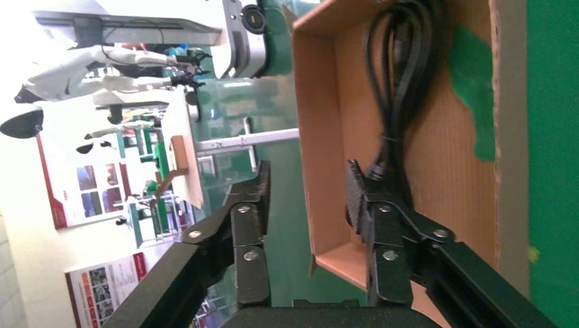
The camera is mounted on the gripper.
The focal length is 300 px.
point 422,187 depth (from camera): 23.6 cm
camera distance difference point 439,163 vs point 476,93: 3.2 cm
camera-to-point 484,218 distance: 19.8 cm
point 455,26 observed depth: 18.9 cm
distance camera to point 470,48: 18.5 cm
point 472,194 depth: 20.2 cm
